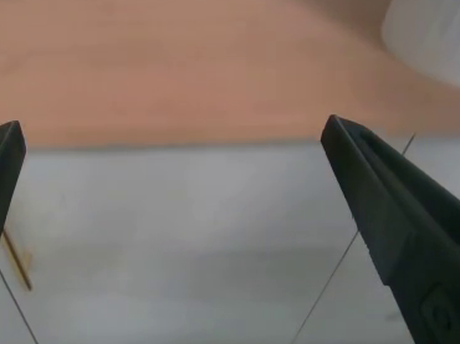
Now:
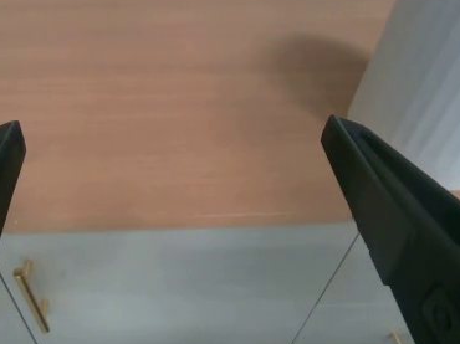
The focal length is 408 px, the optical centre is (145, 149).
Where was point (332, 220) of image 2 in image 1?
[378, 128]
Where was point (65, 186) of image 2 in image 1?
[47, 98]
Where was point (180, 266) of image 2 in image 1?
[188, 204]
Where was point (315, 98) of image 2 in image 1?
[343, 15]
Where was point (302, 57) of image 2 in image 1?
out of view
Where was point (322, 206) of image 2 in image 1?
[364, 114]
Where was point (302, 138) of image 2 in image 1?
[332, 50]
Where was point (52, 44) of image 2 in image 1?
out of view
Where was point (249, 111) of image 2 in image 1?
[267, 26]
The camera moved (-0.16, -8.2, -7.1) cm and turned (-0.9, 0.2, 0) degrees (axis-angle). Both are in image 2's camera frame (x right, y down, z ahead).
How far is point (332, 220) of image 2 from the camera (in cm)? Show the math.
Match in image 1: (378, 128)
Lens distortion: small
With the camera's turn undone = (378, 128) rotated by (0.9, -0.2, 0) degrees = (376, 122)
Disparity in y = 122 - 220 = -98 px
Pixels from centre = 122 - 149 = -27 px
Depth = (focal length × move down - pixels from centre × move ahead) / disparity = (408 × (-8.2) - (-27) × (-7.1)) / (-98) = (-3345.6 - 191.7) / (-98) = -3537.3 / (-98) = 36.1 cm
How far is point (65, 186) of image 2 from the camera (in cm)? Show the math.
Match in image 1: (47, 98)
Lens distortion: small
With the camera's turn undone = (47, 98) rotated by (0.9, -0.2, 0) degrees = (45, 91)
Disparity in y = 91 - 186 = -95 px
Pixels from centre = 91 - 149 = -58 px
Depth = (focal length × move down - pixels from centre × move ahead) / disparity = (408 × (-8.2) - (-58) × (-7.1)) / (-95) = (-3345.6 - 411.8) / (-95) = -3757.4 / (-95) = 39.6 cm
